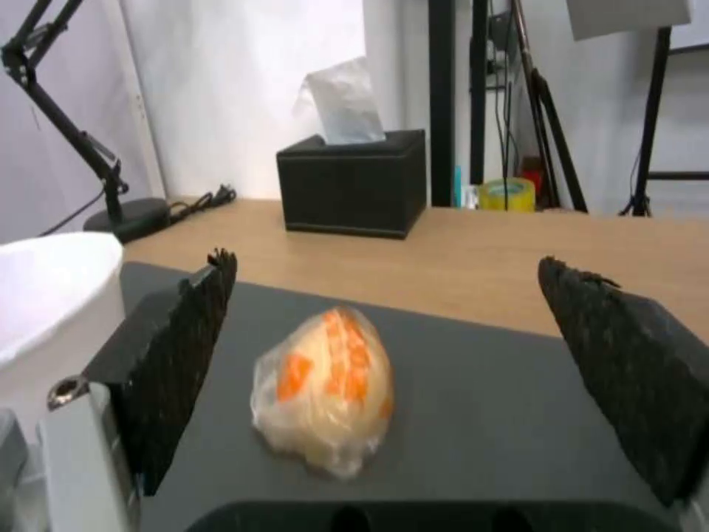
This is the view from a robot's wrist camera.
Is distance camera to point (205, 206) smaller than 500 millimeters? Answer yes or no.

No

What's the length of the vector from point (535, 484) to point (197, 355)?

Looks like 199 millimeters.

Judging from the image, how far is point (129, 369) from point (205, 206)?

About 708 millimeters apart.

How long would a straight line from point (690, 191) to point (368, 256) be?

About 2597 millimeters apart.

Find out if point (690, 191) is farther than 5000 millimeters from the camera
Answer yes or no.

No

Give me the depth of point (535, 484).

It's roughly 206 millimeters from the lens.

